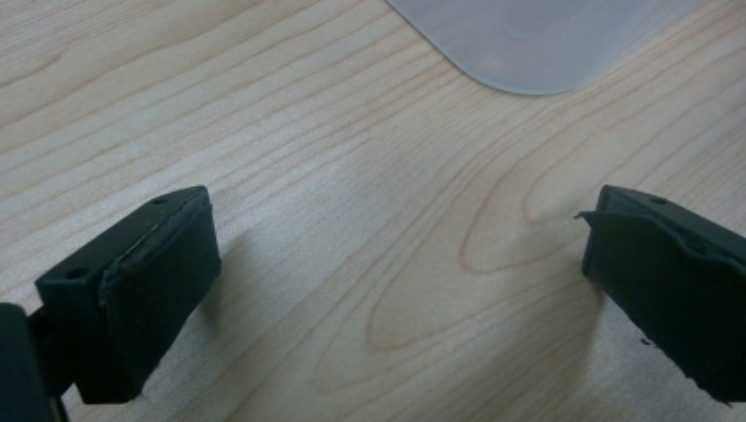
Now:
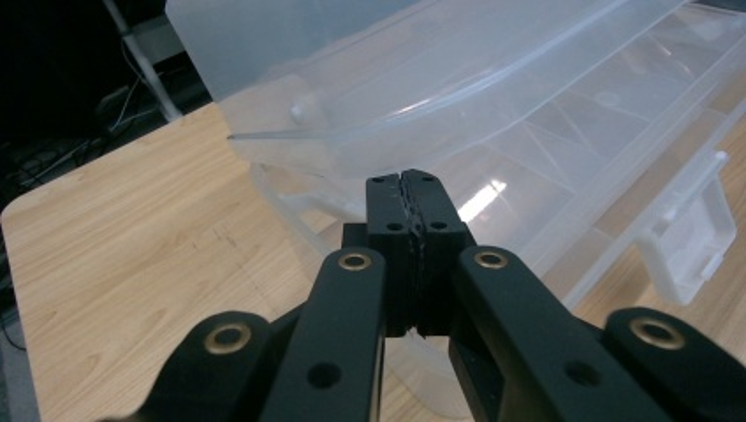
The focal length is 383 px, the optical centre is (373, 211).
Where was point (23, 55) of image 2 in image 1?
out of view
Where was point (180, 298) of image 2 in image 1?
out of view
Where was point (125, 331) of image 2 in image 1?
out of view
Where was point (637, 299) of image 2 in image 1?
out of view
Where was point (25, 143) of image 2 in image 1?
out of view
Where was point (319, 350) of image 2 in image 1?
on the gripper
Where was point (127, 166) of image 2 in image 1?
out of view
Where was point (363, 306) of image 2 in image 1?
on the gripper
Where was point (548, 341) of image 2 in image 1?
on the gripper
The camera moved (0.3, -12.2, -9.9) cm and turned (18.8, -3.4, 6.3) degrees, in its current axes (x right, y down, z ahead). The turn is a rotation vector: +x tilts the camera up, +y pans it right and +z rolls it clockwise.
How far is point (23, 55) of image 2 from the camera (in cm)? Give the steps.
Same point in image 1: out of view, so can't triangulate
Depth ≈ 128.6 cm
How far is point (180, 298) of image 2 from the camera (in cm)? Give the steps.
Same point in image 1: out of view, so can't triangulate
Depth ≈ 29.2 cm
